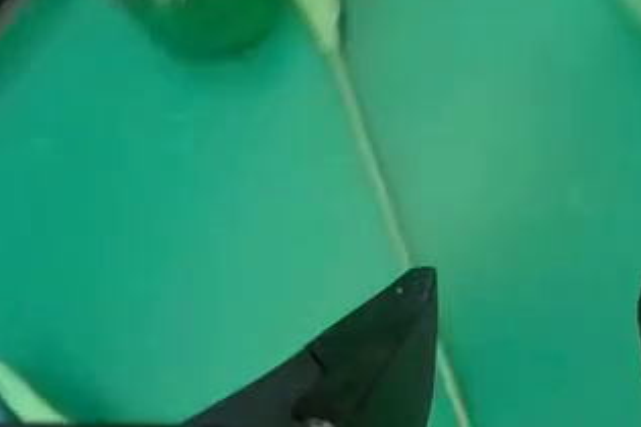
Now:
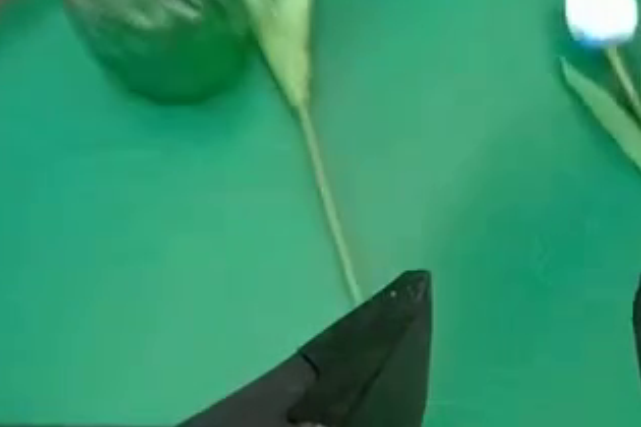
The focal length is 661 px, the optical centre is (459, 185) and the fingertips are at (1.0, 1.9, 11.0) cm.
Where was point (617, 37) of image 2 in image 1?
out of view
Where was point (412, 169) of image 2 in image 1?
[449, 106]
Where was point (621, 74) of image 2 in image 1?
out of view
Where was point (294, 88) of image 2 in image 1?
[322, 34]
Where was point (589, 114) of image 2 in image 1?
[637, 30]
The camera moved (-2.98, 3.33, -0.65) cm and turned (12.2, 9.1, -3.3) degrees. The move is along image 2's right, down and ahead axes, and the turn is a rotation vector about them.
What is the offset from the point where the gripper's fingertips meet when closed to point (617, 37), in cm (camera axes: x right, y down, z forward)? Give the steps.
Match in image 1: out of view, so can't triangulate
Depth by eye: about 32.7 cm
Right of the camera = (x - centre x) * depth / focal length = (617 - 459) * 32.7 / 661 = 7.8 cm
Down from the camera = (y - centre y) * depth / focal length = (37 - 185) * 32.7 / 661 = -7.3 cm
From the fingertips = (right, down, depth) - fingertips = (7.8, -7.3, 32.7) - (1.0, 1.9, 11.0) = (6.8, -9.2, 21.7) cm
Is that point where the fingertips would close? no
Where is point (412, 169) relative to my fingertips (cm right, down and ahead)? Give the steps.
Match in image 1: (449, 106)
Lens distortion: small
With the camera's turn undone = (449, 106) rotated by (-12.2, -9.1, 3.3) degrees = (343, 244)
Parallax in y = 244 - 169 = 75 px
Pixels from centre = 244 - 185 = 59 px
Depth = (focal length * move down - pixels from centre * move ahead) / parallax = (661 * 3.33 - 59 * (-0.65)) / 75 = (2201.13 - (-38.35)) / 75 = 2239.48 / 75 = 29.9 cm
Right of the camera = (x - centre x) * depth / focal length = (412 - 459) * 29.9 / 661 = -2.1 cm
Down from the camera = (y - centre y) * depth / focal length = (169 - 185) * 29.9 / 661 = -0.7 cm
From the fingertips = (right, down, depth) - fingertips = (-2.1, -0.7, 29.9) - (1.0, 1.9, 11.0) = (-3.1, -2.6, 18.9) cm
Is that point where the fingertips would close? no
